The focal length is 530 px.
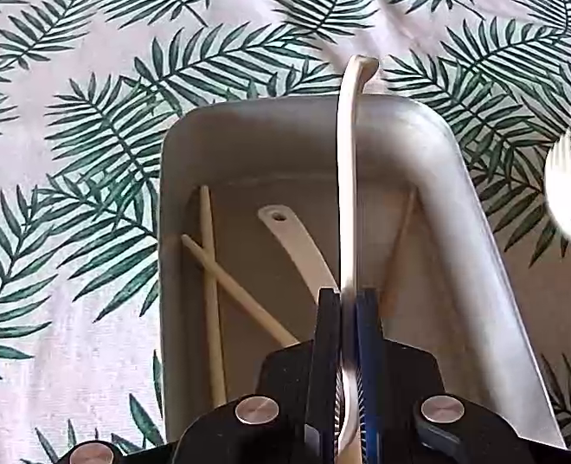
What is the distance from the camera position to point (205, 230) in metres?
0.244

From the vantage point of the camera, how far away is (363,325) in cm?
10.8

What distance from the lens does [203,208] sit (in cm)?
25.0

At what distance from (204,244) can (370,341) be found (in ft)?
0.486

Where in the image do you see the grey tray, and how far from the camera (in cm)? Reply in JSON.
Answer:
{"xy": [436, 156], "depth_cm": 22.9}

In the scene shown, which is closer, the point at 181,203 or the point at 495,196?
the point at 181,203

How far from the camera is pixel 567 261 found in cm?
24.5

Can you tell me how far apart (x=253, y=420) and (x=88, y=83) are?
277mm

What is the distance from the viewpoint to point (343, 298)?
0.406ft

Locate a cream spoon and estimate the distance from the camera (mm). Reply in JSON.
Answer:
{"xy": [349, 190], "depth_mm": 155}

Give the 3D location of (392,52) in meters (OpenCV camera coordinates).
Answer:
(0.068, -0.116, 0.326)

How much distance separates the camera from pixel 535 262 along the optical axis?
245mm

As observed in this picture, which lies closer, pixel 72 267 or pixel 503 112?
pixel 72 267

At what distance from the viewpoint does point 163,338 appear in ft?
0.547

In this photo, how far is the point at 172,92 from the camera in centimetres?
30.0

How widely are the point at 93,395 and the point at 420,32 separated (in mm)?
301

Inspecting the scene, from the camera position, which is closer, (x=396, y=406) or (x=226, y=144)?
(x=396, y=406)

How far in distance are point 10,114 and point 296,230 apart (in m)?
0.193

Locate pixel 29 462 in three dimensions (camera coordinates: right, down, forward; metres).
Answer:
(-0.107, 0.096, 0.187)
